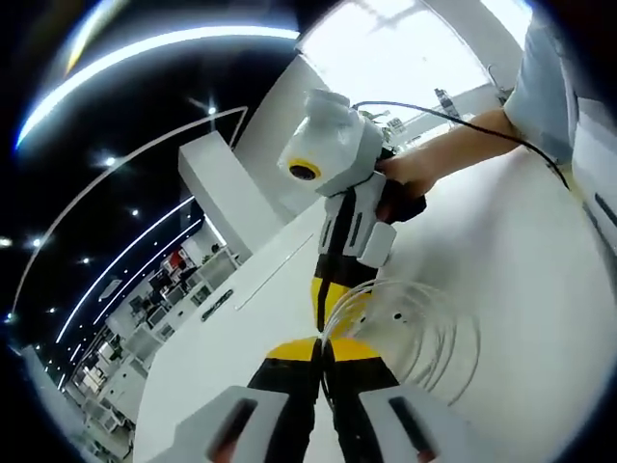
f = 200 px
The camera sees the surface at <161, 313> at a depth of 279 cm.
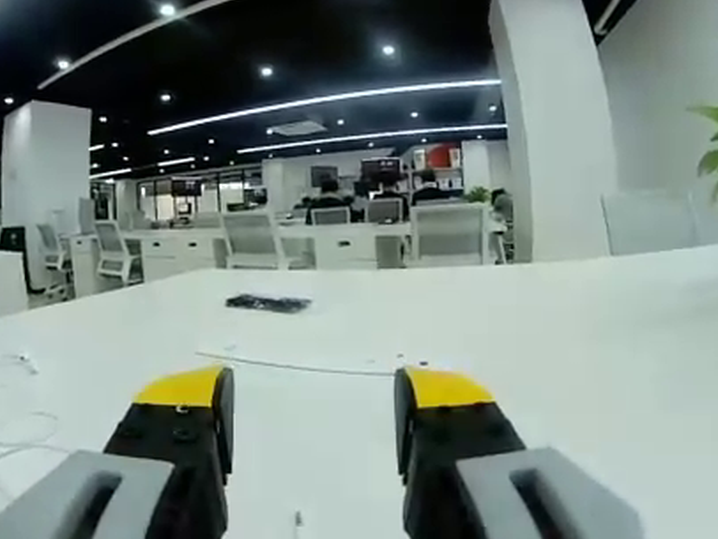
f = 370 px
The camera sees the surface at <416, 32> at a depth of 321 cm.
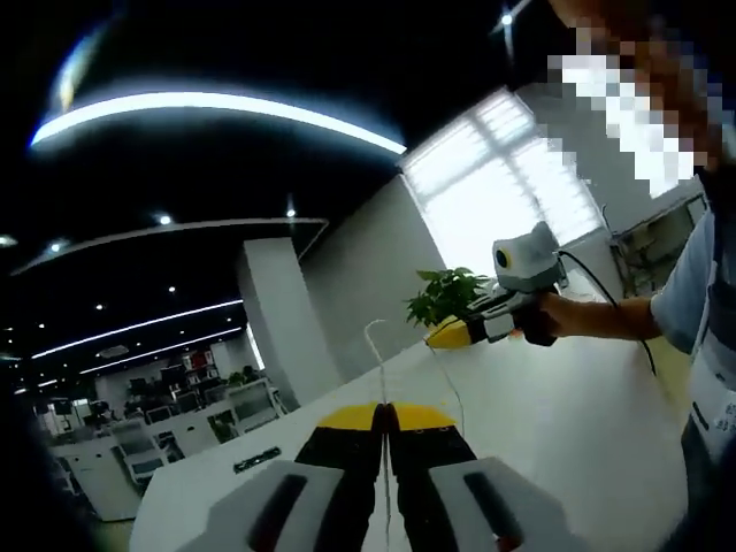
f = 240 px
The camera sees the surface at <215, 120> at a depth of 126 cm.
